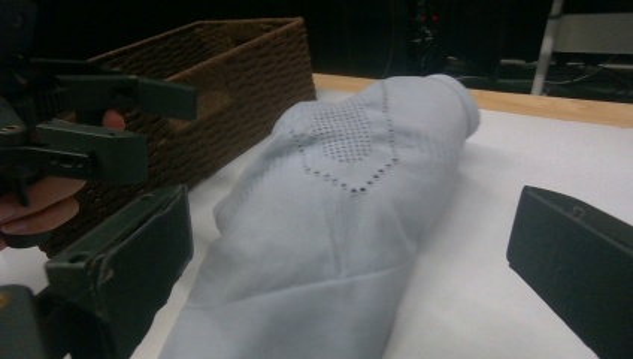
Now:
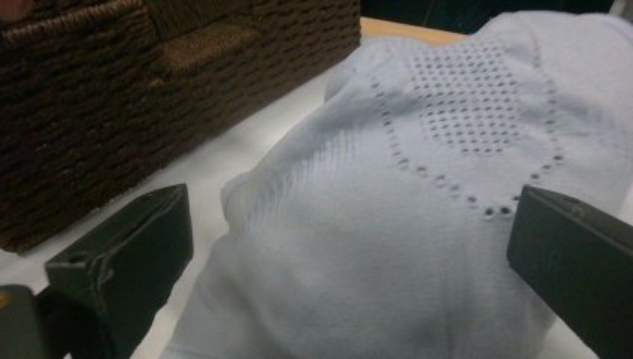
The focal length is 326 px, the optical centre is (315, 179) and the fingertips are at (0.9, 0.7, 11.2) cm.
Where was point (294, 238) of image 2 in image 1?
[255, 218]
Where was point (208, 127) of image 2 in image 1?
[201, 171]
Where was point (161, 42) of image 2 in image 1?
[166, 114]
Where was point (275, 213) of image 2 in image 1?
[244, 208]
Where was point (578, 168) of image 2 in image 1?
[408, 164]
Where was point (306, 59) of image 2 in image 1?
[273, 113]
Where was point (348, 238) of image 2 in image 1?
[281, 213]
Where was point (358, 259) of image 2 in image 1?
[286, 223]
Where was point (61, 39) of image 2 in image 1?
[103, 120]
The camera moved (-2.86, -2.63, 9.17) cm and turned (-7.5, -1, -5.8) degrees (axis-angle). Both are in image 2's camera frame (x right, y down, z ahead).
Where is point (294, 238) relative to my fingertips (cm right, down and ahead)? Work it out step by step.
In image 1: (255, 218)
Lens distortion: small
With the camera's turn undone = (255, 218) rotated by (7.5, 1, 5.8) degrees = (260, 169)
Disparity in y = 169 - 238 = -69 px
Pixels from centre = 169 - 179 = -10 px
Depth = (focal length × move down - pixels from centre × move ahead) / disparity = (326 × (-2.63) - (-10) × 9.17) / (-69) = (-857.38 - (-91.7)) / (-69) = -765.68 / (-69) = 11.1 cm
Right of the camera = (x - centre x) × depth / focal length = (294 - 315) × 11.1 / 326 = -0.7 cm
Down from the camera = (y - centre y) × depth / focal length = (238 - 179) × 11.1 / 326 = 2.0 cm
From the fingertips = (right, down, depth) - fingertips = (-0.7, 2.0, 11.1) - (0.9, 0.7, 11.2) = (-1.6, 1.3, -0.1) cm
Would closing now pinch that exact spot? maybe
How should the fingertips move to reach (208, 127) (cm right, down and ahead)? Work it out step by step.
In image 1: (201, 171)
Lens distortion: small
With the camera's turn undone = (201, 171) rotated by (7.5, 1, 5.8) degrees = (209, 117)
Disparity in y = 117 - 127 = -10 px
Pixels from centre = 117 - 179 = -62 px
Depth = (focal length × move down - pixels from centre × move ahead) / disparity = (326 × (-2.63) - (-62) × 9.17) / (-10) = (-857.38 - (-568.54)) / (-10) = -288.84 / (-10) = 28.9 cm
Right of the camera ≈ -9.6 cm
Down from the camera ≈ -4.5 cm
From the fingertips = (right, down, depth) - fingertips = (-9.6, -4.5, 28.9) - (0.9, 0.7, 11.2) = (-10.5, -5.2, 17.7) cm
Would closing now pinch that exact spot? no
